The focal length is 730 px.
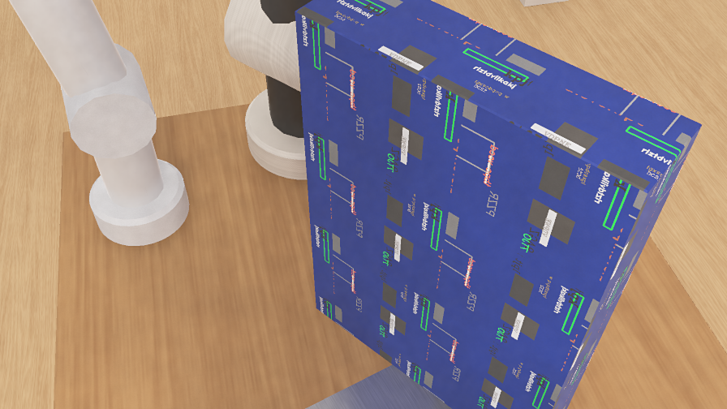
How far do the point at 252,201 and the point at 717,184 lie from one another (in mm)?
1266

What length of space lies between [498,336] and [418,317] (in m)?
0.07

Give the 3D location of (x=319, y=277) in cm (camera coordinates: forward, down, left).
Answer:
(56.5, 5.7, 3.4)

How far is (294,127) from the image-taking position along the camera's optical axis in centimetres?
68.1

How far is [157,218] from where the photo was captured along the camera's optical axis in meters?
0.63

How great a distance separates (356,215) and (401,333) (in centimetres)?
10.7

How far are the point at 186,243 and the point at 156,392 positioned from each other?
0.14 metres

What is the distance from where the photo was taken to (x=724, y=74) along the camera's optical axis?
1.85 meters

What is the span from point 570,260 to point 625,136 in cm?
6.9

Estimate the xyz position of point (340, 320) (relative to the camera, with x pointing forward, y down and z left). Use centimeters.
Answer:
(58.6, 9.3, 1.9)

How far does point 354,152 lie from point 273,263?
0.756 ft

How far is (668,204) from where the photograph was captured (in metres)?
1.55

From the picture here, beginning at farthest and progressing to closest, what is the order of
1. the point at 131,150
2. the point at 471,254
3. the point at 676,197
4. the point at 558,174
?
the point at 676,197 > the point at 131,150 > the point at 471,254 > the point at 558,174

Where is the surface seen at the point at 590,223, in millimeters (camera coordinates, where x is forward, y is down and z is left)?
(337, 9, -105)

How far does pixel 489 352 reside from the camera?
0.46 m

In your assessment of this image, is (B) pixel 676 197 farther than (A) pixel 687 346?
Yes

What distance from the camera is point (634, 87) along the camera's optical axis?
5.949 feet

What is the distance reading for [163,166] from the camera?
66.2cm

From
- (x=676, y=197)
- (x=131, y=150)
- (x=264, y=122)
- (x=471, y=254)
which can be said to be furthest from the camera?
(x=676, y=197)

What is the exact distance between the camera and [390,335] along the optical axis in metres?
0.54

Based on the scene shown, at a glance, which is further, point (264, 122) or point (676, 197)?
point (676, 197)

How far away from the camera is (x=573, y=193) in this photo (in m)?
0.33
